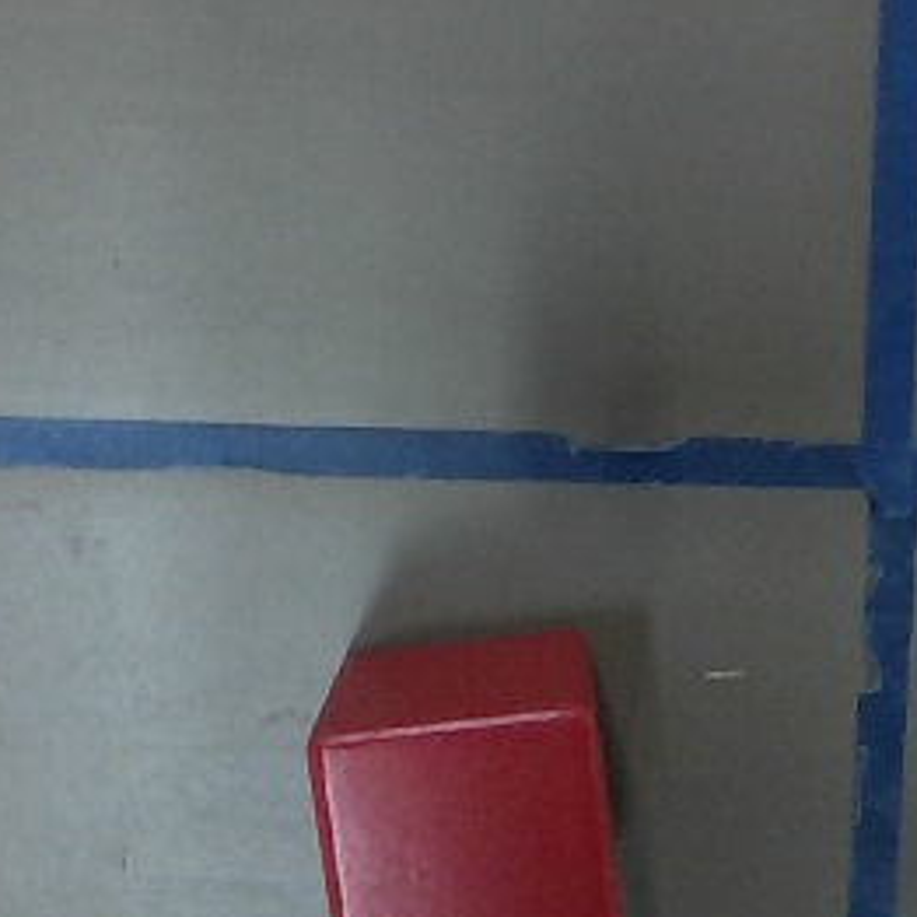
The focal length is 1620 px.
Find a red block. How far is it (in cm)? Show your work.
Position in the image: (453, 750)
Endpoints: (320, 831), (606, 799)
Apparent span = √((606 - 320)² + (831 - 799)²) = 288 px
Real span ≈ 4.8 cm
Depth = focal length · real span / apparent span = 1620 · 4.8 / 288 = 27.0 cm
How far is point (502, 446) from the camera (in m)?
0.315
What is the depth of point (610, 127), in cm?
30.6
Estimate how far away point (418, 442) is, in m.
0.315
